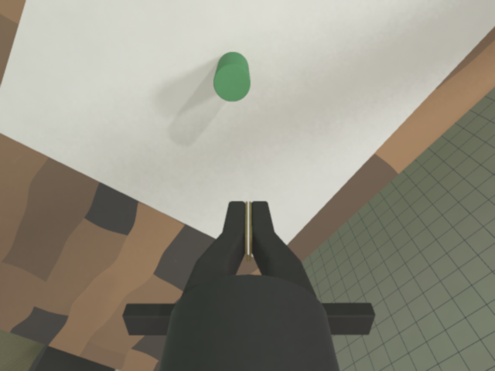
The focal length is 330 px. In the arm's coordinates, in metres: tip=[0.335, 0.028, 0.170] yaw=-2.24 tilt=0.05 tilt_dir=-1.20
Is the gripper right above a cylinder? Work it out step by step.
Cylinder: at (232, 77)
Going straight down, the gripper lands at: (243, 111)
Error right in the image ≈ -0.009 m
Error up in the image ≈ 0.044 m
Image right, in the arm's axes = (cos(yaw), sin(yaw)) = (cos(-2.24), sin(-2.24)) = (-0.620, -0.784)
Image up, in the arm's axes = (-sin(yaw), cos(yaw)) = (0.784, -0.620)
Move = error right × image right + error up × image up = -0.009 × (-0.620, -0.784) + 0.044 × (0.784, -0.620) = (0.040, -0.020) m
Target = tip + move = (0.335, 0.028) + (0.040, -0.020) = (0.375, 0.008) m
Distance to move = √(0.040² + (-0.020)²) = 0.045 m
Lined up (within 0.02 m)? 0.045 ≥ 0.02, so no
